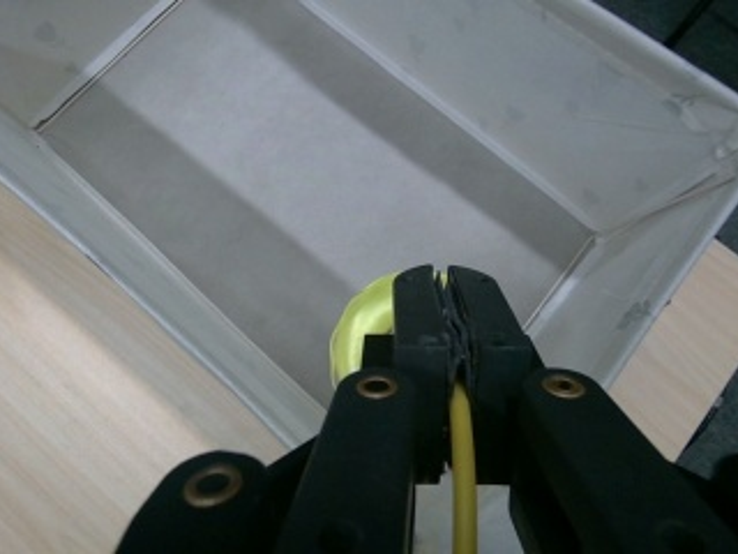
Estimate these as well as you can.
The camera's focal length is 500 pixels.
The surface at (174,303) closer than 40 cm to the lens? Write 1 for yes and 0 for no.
1
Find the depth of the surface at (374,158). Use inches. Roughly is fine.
18 in, roughly.
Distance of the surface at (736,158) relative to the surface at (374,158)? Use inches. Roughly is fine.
11 in or so.
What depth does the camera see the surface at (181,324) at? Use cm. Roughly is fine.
Around 25 cm.
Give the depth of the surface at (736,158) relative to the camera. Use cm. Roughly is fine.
Looks like 26 cm.
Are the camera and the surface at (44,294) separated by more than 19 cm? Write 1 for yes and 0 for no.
1
